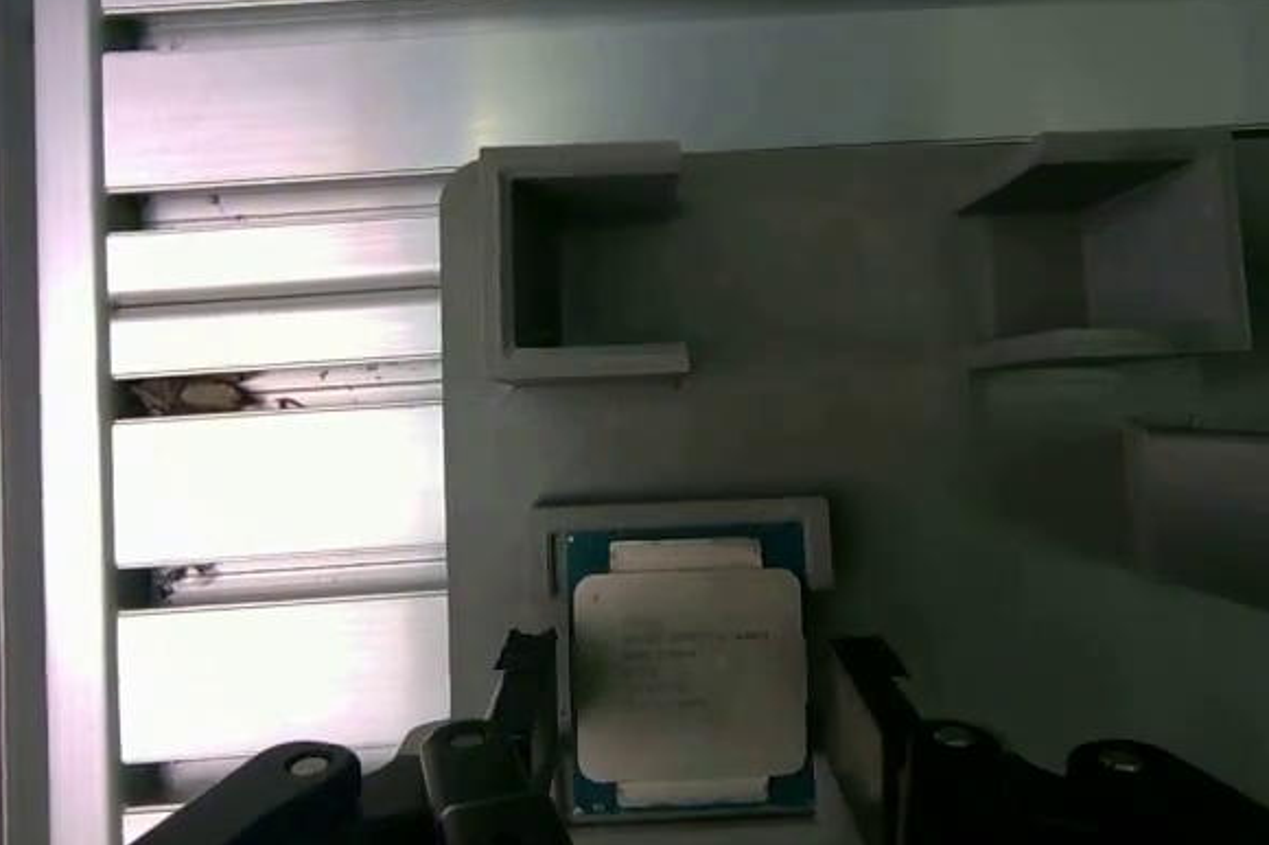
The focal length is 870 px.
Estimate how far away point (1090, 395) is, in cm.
18.0
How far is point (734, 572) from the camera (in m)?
0.161
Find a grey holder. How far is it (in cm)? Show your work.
Location: (1108, 230)
Opposite edges: (979, 253), (1239, 236)
Apparent span = sqrt((1239 - 979)^2 + (253 - 236)^2) = 261 px
Physical span ≈ 4.8 cm
Depth = focal length * physical span / apparent span = 870 * 4.8 / 261 = 16.0 cm
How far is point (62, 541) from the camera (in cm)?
18.0
